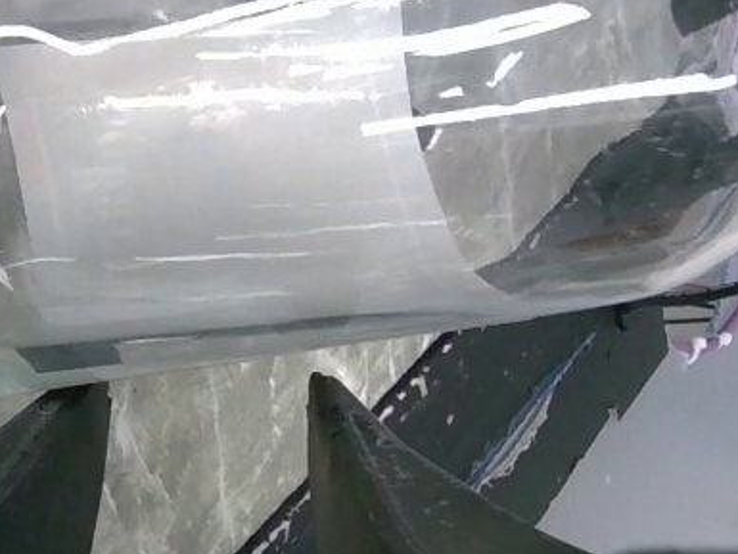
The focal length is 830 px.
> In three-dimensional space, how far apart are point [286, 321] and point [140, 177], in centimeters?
2.8 centimeters
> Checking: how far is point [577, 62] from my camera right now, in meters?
0.110 meters
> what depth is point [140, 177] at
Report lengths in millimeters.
95 millimeters
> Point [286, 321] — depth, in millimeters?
111 millimeters
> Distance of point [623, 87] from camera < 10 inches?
yep
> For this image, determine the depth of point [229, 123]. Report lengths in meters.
0.095 meters
